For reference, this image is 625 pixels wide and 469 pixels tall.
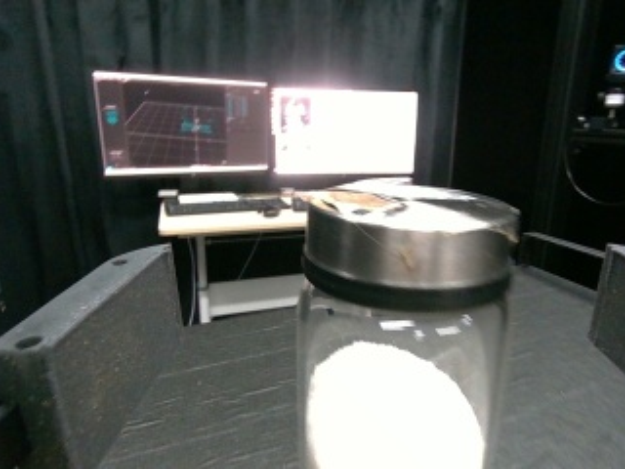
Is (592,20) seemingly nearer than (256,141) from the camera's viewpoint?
Yes

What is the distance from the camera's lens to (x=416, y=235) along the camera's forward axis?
0.10m

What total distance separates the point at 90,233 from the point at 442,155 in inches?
69.64

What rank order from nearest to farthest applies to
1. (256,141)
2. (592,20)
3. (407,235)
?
(407,235)
(592,20)
(256,141)

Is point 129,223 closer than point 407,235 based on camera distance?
No

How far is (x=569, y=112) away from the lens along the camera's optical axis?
1126mm

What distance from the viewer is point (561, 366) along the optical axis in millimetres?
220

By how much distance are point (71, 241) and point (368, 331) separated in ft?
7.13

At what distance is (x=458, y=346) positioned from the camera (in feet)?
0.33

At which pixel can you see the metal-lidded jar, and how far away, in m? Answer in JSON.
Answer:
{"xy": [403, 323], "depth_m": 0.100}

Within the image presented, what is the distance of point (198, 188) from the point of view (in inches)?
73.37

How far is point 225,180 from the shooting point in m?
1.87

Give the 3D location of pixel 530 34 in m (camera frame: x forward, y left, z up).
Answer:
(1.162, -0.622, 0.572)

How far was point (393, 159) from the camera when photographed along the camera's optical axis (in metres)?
1.83

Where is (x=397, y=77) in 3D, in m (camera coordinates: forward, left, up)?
(2.204, -0.450, 0.828)

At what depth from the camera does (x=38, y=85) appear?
1855 millimetres

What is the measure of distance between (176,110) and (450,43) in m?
1.39

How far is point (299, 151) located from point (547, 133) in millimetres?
959
